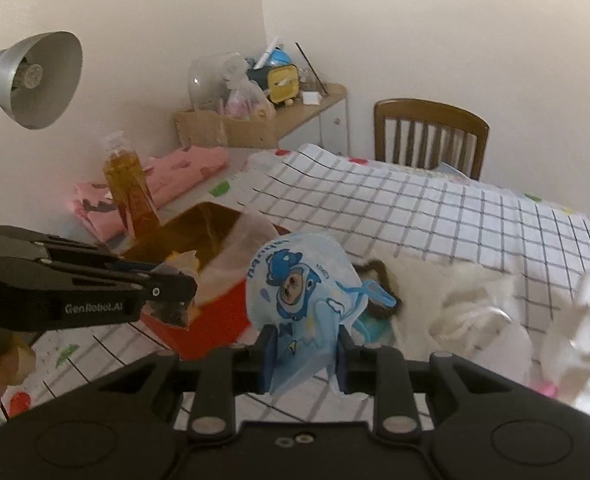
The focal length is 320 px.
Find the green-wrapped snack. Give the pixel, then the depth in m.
The camera can't see the green-wrapped snack from here.
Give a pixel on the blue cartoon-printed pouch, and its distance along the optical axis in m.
(299, 295), 0.15 meters
